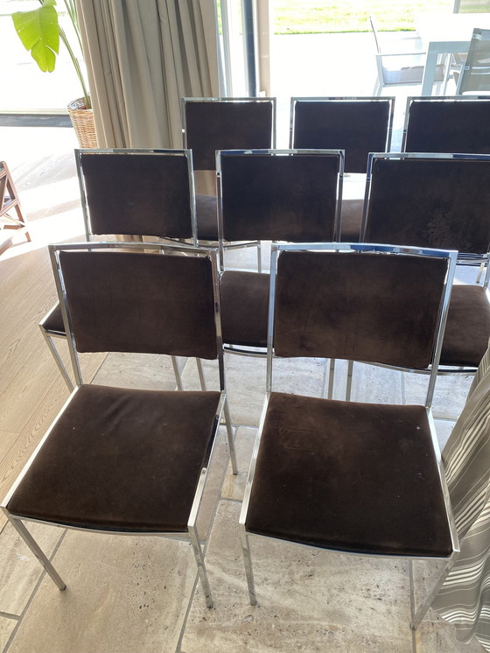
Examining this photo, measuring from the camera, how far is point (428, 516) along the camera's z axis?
42.9 inches

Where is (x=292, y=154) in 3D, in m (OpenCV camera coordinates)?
(0.17, -0.60, 1.78)

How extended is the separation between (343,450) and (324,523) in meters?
0.20

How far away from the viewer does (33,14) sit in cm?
303

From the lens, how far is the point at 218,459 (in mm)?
1746

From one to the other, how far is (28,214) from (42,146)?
1377mm

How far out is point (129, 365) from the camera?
216 cm

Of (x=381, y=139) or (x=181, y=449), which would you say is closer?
(x=181, y=449)

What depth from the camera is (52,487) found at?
1.19 meters

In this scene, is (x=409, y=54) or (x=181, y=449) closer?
(x=181, y=449)

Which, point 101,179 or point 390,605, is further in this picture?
point 101,179

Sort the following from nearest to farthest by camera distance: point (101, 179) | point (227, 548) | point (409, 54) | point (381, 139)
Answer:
point (227, 548)
point (101, 179)
point (381, 139)
point (409, 54)

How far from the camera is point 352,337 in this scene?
134cm

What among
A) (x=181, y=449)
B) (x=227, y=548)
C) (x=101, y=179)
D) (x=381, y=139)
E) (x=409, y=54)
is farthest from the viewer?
(x=409, y=54)

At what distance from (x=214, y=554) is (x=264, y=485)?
460 mm

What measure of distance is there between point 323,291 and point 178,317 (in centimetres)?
39

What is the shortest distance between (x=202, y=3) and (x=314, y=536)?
2.49 m

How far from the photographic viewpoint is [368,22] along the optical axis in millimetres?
3197

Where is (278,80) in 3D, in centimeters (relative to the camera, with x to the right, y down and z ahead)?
(28, -202, 416)

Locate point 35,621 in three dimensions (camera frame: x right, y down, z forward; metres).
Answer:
(-0.56, 0.79, 1.35)

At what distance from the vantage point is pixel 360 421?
130 centimetres

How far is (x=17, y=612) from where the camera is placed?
1369mm

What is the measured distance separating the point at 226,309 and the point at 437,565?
3.25 ft
